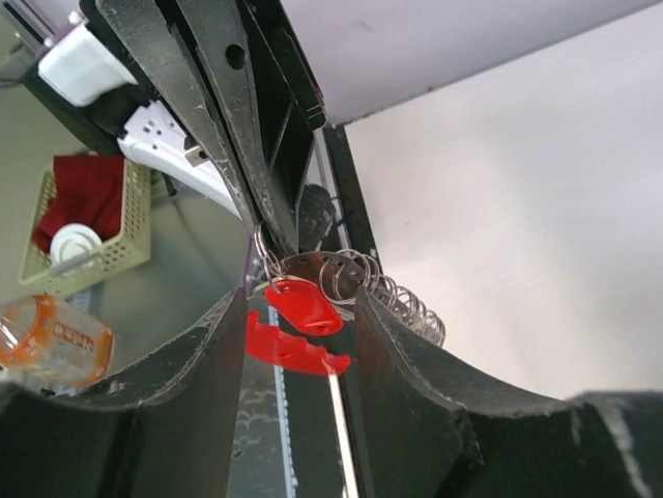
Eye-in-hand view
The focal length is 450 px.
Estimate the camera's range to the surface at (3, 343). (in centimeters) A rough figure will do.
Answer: Approx. 53 centimetres
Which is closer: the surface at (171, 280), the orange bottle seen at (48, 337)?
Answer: The orange bottle seen at (48, 337)
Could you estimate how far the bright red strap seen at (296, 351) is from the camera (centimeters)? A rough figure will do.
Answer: Approx. 23 centimetres
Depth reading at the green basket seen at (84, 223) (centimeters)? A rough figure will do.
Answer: Approx. 76 centimetres
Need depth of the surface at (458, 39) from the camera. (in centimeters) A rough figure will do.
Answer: Approx. 73 centimetres
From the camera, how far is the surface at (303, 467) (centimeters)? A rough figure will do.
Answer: Approx. 50 centimetres
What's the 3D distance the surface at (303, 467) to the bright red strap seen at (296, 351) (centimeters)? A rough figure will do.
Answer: Approx. 33 centimetres
